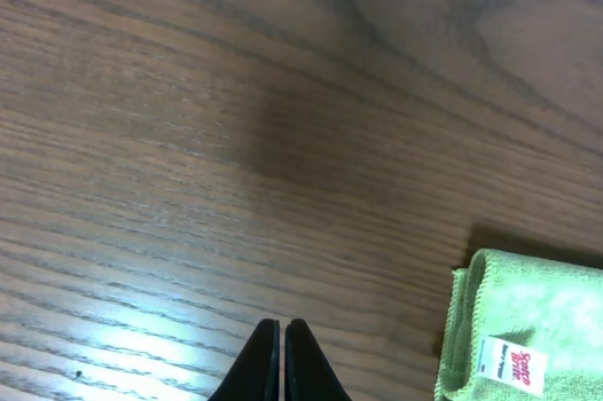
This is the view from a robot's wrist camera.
> How wide do my fingers need to spread to hold the white tag (inches)? Just the number.
0.8
> How far away from the viewer does the duller green cloth sit (inches)? Just the number.
7.8
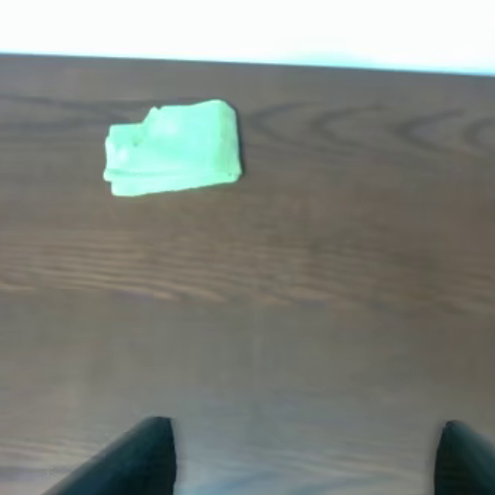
> How wide do my fingers need to spread to hold the duller green cloth at (172, 152) (inches)? Just the number.
4.3
> How far away from the viewer does the duller green cloth at (172, 152) sit (inches)? Just the number.
23.5
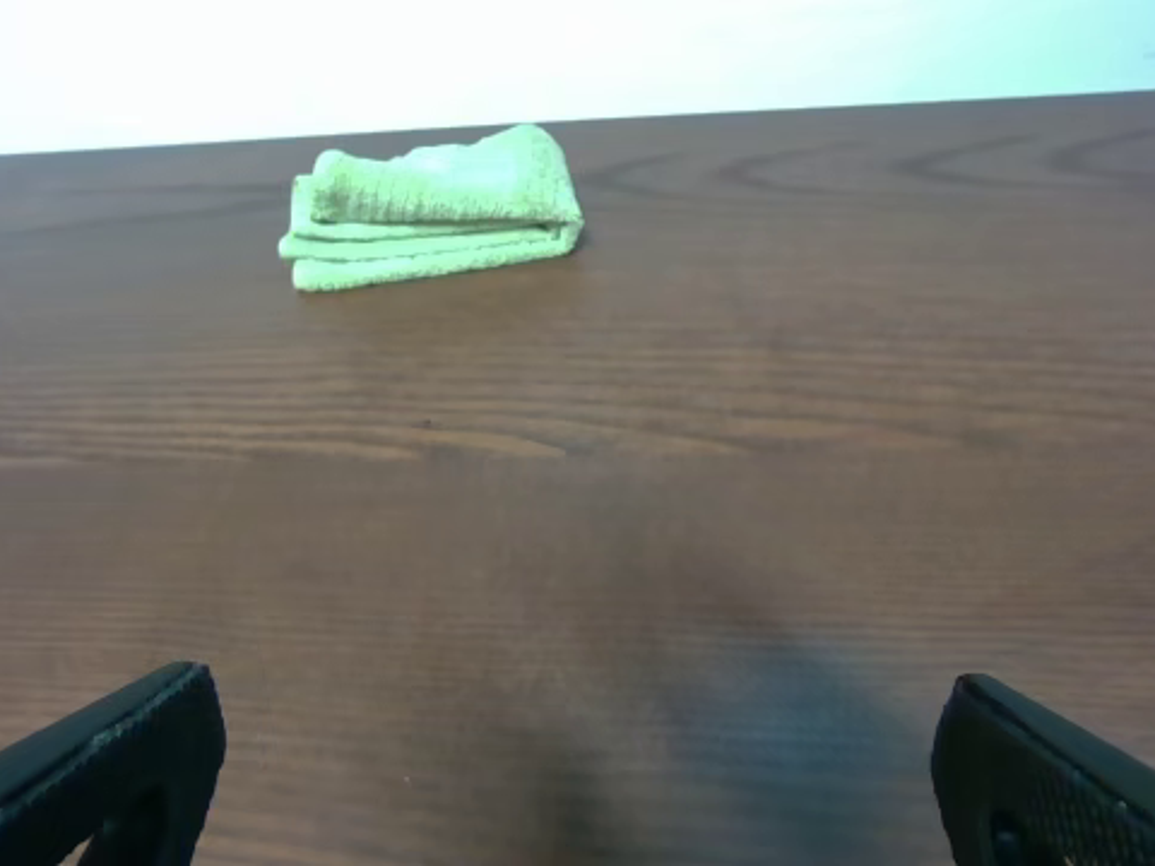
> How far away from the viewer does the duller green cloth sit (inches)? Just the number.
16.9
